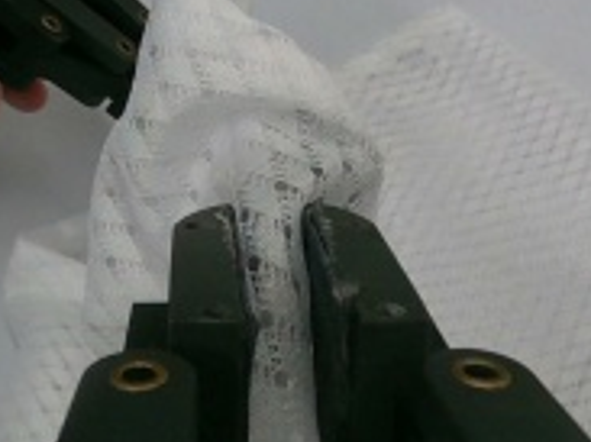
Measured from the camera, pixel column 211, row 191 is 11.2 centimetres away.
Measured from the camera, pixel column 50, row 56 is 17.6 centimetres away.
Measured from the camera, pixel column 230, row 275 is 8.5 centimetres away.
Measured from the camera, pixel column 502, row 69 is 27.0 centimetres away.
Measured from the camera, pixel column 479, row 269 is 22.2 centimetres away.
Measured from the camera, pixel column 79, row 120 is 27.5 centimetres away.
